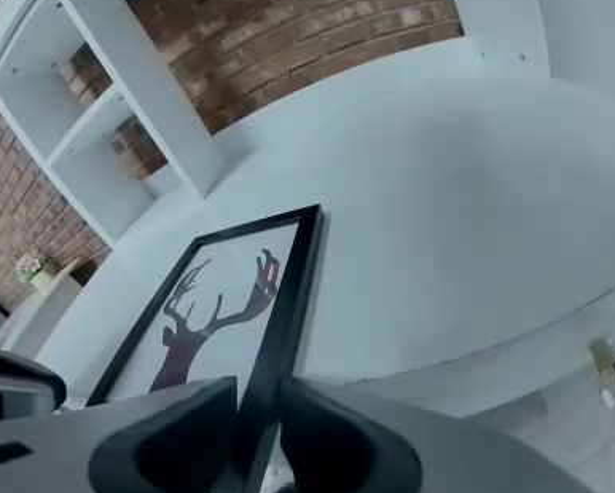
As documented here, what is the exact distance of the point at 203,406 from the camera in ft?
0.245

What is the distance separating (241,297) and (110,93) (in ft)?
1.355

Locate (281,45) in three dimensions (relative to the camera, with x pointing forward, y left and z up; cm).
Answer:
(51.2, 4.7, 50.7)

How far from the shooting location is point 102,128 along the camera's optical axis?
39.3 centimetres

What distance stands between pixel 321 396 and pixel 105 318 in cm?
30.0

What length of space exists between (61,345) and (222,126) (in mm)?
638

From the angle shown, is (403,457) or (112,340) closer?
(403,457)

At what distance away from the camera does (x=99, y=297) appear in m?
0.290

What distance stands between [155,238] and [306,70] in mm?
551

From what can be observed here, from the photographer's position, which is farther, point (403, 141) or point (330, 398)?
point (403, 141)

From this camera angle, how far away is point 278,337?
0.129m

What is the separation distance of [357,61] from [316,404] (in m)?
0.727

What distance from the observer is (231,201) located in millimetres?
339

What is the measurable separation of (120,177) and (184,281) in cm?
55.4

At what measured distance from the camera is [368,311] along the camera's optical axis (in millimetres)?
132

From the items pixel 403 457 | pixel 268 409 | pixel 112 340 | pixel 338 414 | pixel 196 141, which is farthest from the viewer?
pixel 196 141

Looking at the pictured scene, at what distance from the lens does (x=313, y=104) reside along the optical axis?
532 millimetres

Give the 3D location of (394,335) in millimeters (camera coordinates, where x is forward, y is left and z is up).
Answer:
(116, -45, -44)

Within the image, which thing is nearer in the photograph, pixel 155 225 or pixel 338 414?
pixel 338 414

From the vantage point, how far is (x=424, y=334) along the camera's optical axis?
11.1 cm

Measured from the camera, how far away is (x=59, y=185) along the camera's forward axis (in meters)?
0.346

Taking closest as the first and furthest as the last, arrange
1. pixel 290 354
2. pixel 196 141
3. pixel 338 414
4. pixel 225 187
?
pixel 338 414
pixel 290 354
pixel 225 187
pixel 196 141

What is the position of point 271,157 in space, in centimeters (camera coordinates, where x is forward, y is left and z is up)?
(43.1, 6.3, 16.7)
